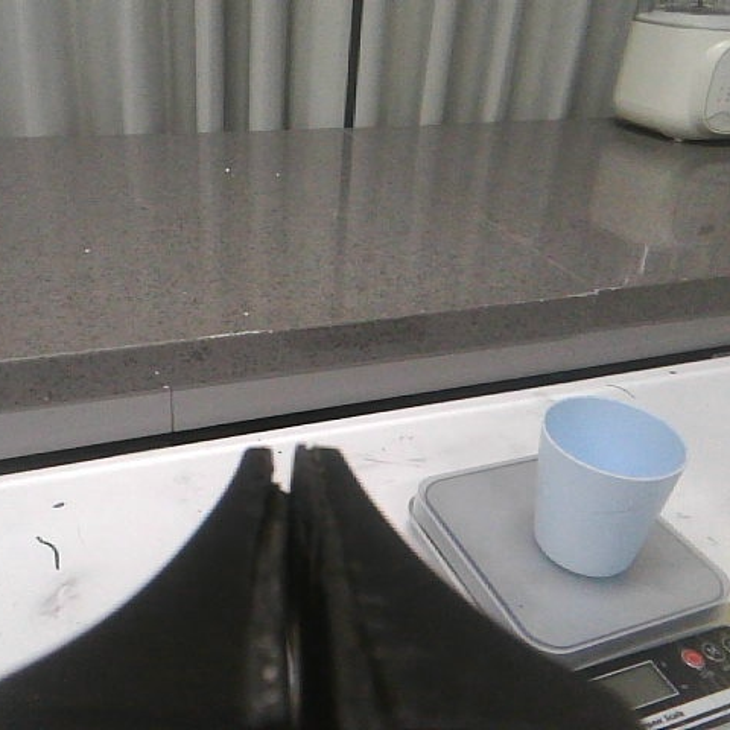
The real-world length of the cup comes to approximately 102 mm.
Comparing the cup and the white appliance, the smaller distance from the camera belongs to the cup.
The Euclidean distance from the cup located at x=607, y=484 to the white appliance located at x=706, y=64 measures 949 mm.
